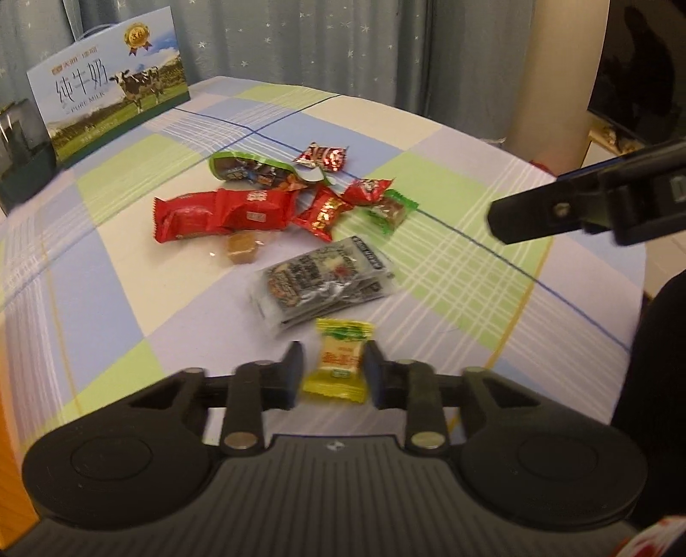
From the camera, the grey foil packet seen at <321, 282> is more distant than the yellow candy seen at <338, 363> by three centimetres.
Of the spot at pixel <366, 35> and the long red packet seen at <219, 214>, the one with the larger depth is the spot at pixel <366, 35>.
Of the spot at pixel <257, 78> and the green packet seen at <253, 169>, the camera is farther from the spot at pixel <257, 78>.
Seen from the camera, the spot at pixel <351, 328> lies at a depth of sixteen centimetres.
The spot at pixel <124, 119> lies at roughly forty-two centimetres from the camera.
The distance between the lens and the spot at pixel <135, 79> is forty centimetres.
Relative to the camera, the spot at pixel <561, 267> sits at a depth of twenty-one centimetres.
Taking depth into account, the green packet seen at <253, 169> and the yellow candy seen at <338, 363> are nineteen centimetres apart.
